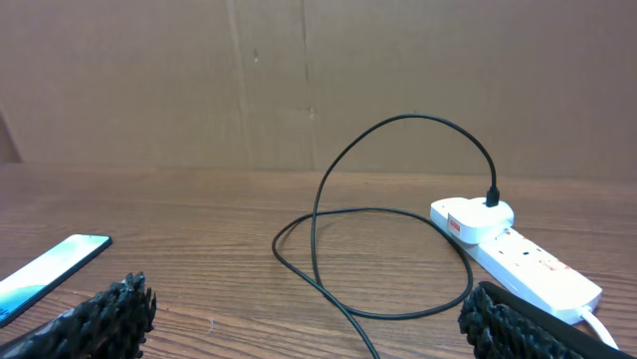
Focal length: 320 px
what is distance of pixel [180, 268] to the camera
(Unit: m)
0.412 m.
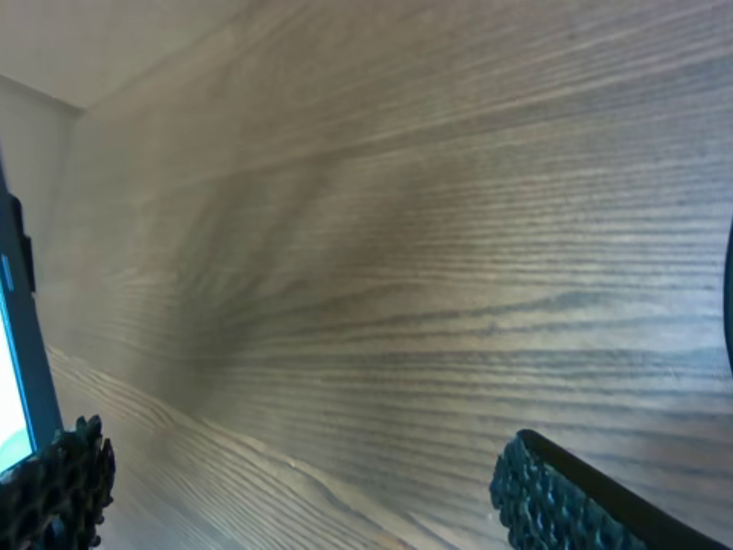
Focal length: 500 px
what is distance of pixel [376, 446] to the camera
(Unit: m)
0.282 m.
